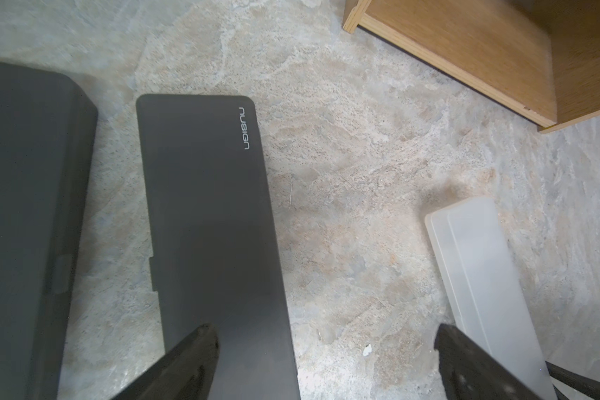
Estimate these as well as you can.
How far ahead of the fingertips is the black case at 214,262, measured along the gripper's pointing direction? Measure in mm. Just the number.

45

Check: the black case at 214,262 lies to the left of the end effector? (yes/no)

Yes.

